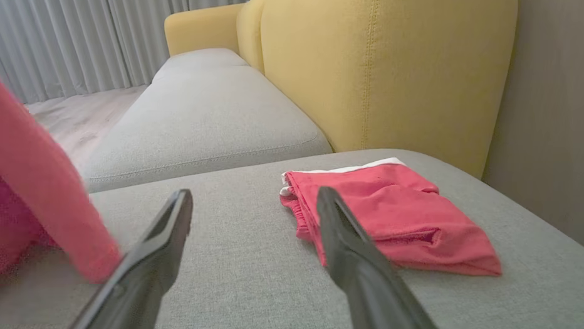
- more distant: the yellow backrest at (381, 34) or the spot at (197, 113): the spot at (197, 113)
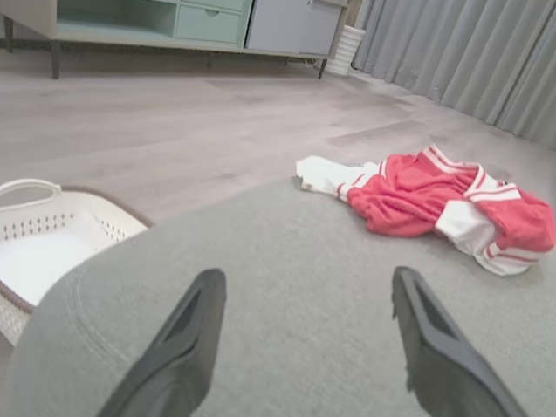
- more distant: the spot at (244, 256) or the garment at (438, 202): the garment at (438, 202)
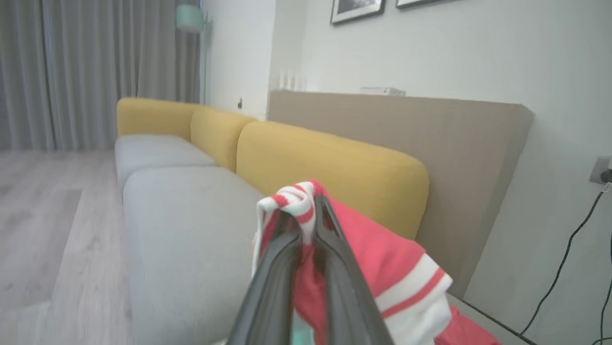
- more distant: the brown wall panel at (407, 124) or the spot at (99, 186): the spot at (99, 186)
